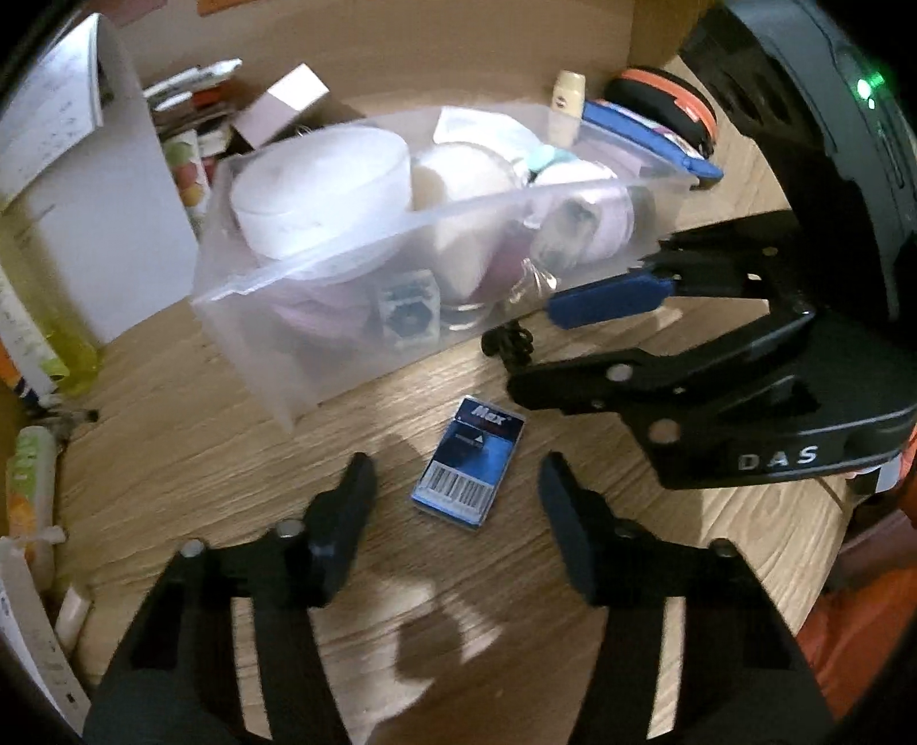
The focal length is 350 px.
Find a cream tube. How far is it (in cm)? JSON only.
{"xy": [565, 105], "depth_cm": 31.3}
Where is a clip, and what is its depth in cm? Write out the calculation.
Pixel: (508, 344)
Endpoints: (487, 356), (533, 338)
Size in the image = sqrt((533 - 487)^2 + (356 - 338)^2) = 49 px
Physical size: about 2.3 cm
Depth = focal length * physical size / size in the image = 350 * 2.3 / 49 = 16.4 cm
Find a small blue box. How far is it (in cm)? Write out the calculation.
Pixel: (468, 470)
Endpoints: (436, 447), (504, 476)
Size in the image = sqrt((504 - 436)^2 + (476 - 447)^2) = 74 px
Physical size: about 2.7 cm
Depth = focal length * physical size / size in the image = 350 * 2.7 / 74 = 12.8 cm
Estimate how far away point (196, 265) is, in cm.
8.5
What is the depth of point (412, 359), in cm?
15.6
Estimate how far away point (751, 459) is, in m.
0.05
